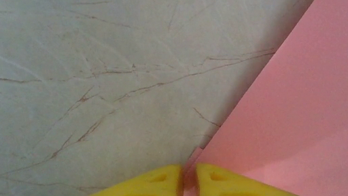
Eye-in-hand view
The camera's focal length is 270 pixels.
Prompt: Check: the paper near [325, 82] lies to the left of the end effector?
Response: No.

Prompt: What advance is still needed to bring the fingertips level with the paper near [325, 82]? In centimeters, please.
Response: About 2.3 centimeters.

